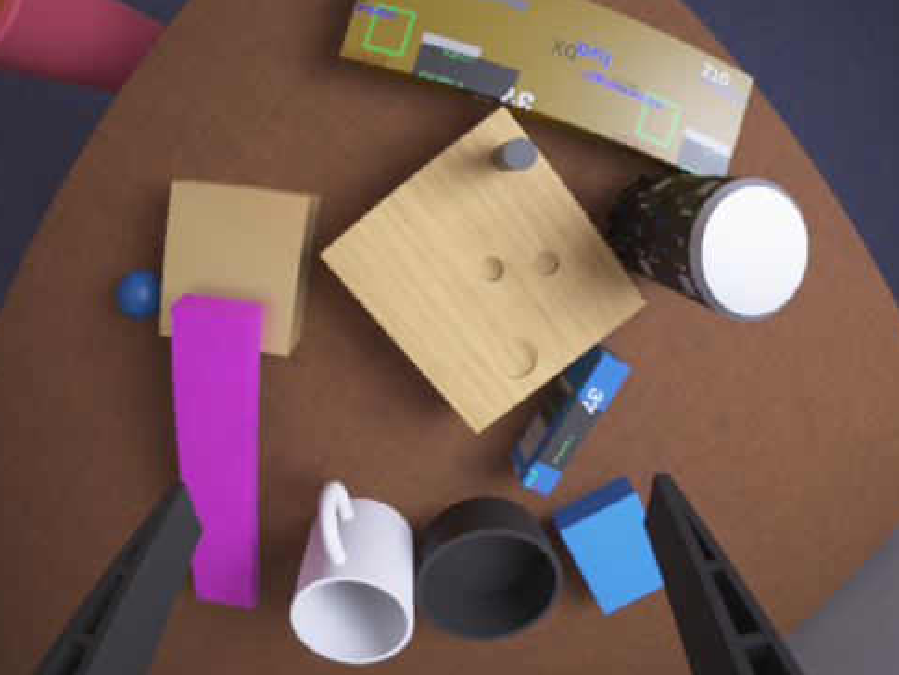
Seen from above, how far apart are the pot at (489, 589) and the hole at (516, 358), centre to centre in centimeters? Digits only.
16.2
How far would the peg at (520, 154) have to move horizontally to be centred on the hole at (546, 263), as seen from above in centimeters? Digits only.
6.0
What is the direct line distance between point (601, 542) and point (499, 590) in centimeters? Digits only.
9.1
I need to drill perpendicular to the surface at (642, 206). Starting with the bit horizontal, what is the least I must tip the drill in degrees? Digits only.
0
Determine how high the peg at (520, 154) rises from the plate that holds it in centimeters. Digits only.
4.5
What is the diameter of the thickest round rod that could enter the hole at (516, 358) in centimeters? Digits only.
2.3
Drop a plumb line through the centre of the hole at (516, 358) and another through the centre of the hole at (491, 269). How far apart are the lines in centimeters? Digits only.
5.2
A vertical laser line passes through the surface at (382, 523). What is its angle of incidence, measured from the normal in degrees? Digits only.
90
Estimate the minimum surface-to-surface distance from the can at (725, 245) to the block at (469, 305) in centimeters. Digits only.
0.9
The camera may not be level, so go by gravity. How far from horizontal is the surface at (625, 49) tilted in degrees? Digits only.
0
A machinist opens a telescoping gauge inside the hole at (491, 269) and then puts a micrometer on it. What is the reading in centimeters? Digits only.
1.4
